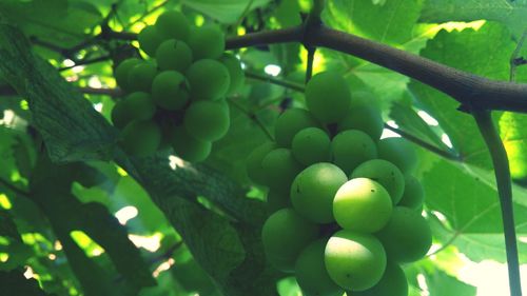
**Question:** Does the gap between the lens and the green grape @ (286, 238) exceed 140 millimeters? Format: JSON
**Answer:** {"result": true}

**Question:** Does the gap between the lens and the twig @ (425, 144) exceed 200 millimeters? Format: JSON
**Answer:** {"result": true}

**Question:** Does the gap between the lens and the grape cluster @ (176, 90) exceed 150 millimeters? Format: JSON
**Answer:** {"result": true}

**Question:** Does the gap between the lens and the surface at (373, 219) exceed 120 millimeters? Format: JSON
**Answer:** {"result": true}

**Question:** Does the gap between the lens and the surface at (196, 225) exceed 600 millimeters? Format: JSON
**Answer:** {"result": false}

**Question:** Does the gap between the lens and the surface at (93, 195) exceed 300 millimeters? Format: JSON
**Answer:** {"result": true}

